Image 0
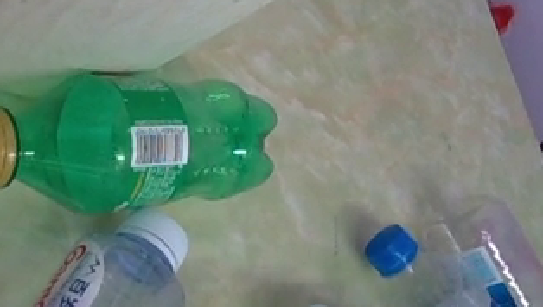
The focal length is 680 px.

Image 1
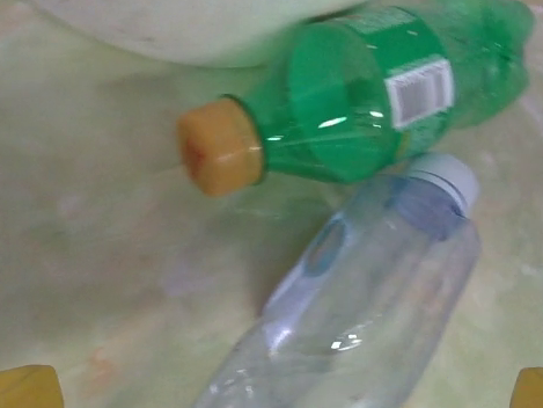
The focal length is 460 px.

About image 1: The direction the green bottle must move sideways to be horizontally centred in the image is left.
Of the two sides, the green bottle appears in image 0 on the left.
